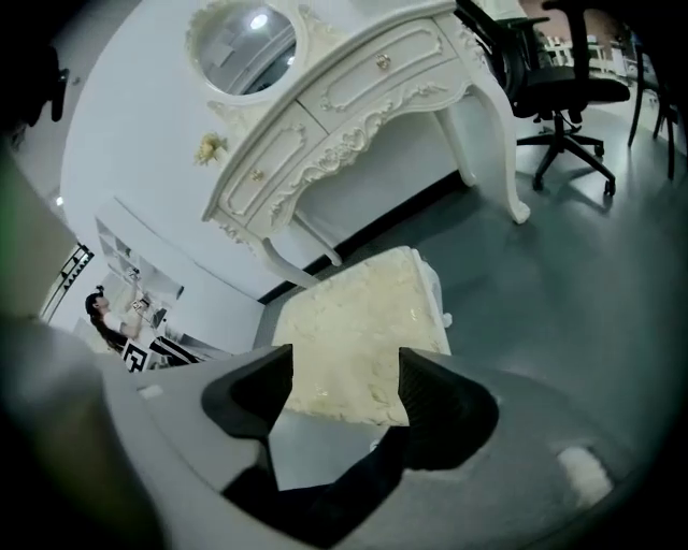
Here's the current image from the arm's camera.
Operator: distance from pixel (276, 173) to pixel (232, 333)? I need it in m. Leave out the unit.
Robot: 1.438
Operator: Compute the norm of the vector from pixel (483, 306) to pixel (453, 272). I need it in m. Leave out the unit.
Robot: 0.188
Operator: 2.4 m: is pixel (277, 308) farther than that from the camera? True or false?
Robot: False
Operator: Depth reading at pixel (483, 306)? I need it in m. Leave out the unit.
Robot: 0.471
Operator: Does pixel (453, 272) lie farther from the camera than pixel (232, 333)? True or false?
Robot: False
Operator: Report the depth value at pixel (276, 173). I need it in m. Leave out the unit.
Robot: 0.385
